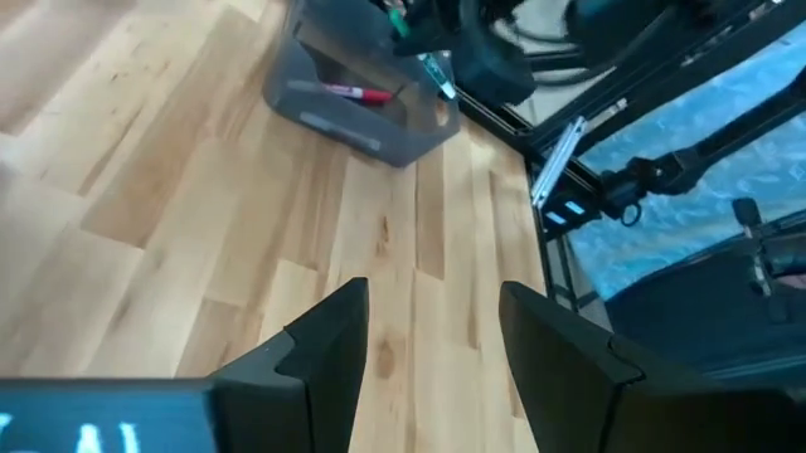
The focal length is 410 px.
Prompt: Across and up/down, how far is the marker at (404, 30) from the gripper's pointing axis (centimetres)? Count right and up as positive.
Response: (-1.2, 9.8)

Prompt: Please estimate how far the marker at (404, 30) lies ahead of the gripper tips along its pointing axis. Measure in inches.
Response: 11.4

